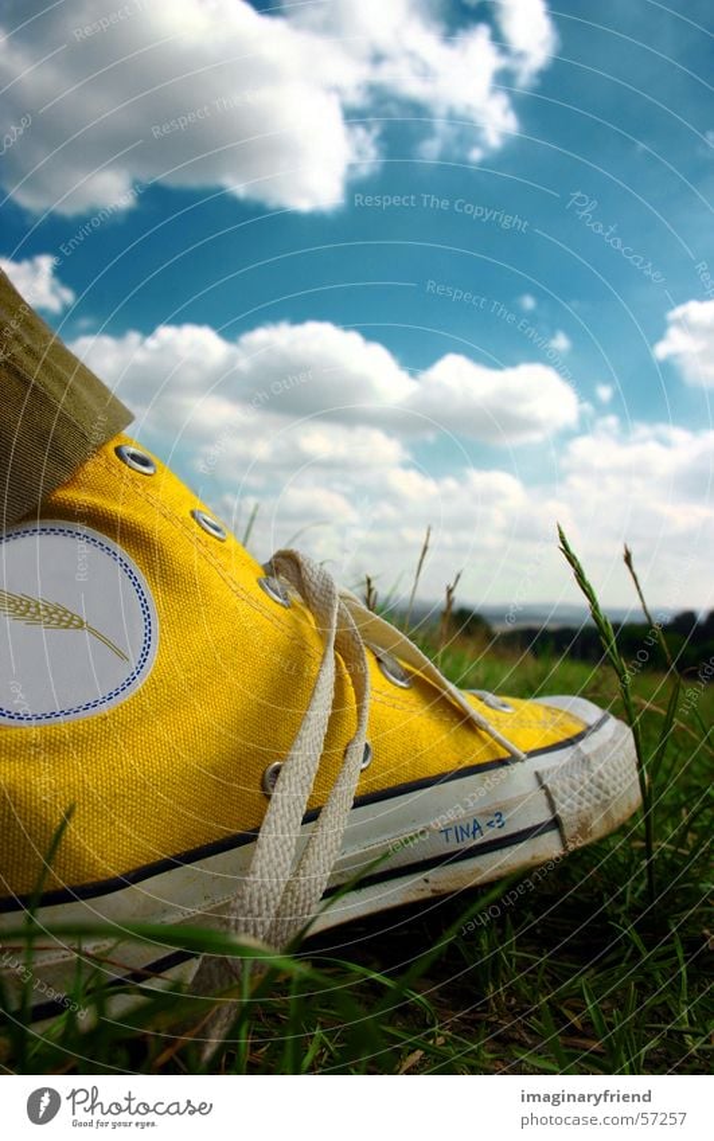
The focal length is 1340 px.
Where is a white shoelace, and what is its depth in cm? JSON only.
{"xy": [280, 833], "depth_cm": 31.5}
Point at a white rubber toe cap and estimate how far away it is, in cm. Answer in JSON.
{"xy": [574, 707], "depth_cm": 43.7}
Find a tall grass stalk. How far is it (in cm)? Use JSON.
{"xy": [625, 696], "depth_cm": 34.6}
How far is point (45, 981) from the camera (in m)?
0.298
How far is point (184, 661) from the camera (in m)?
0.329
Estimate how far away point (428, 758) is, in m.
0.365
